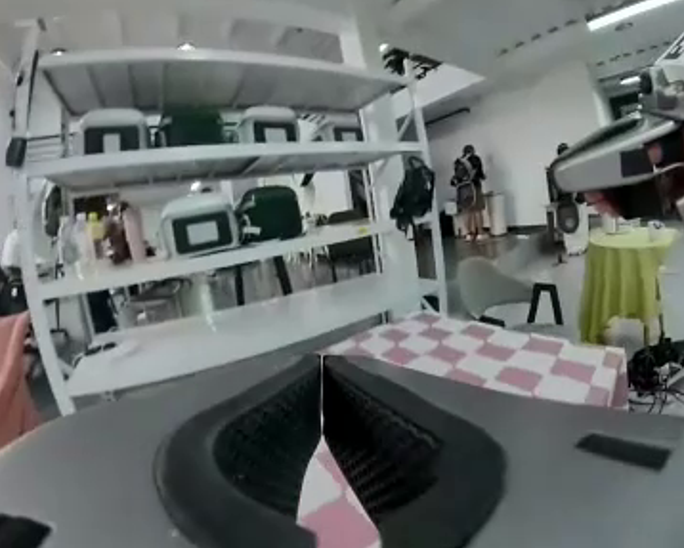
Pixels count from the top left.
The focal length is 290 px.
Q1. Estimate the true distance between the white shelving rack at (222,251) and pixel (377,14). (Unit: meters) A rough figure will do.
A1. 2.4 meters

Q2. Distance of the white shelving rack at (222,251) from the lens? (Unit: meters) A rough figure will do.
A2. 1.1 meters

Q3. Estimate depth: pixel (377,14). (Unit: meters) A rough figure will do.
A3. 1.9 meters

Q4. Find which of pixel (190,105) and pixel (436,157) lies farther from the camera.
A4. pixel (436,157)

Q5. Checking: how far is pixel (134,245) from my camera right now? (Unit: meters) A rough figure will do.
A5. 1.2 meters

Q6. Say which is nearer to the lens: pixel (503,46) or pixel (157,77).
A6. pixel (157,77)

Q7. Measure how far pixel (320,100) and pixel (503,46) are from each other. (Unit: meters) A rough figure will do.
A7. 3.0 meters

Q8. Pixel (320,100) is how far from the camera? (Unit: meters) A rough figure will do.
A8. 1.6 meters

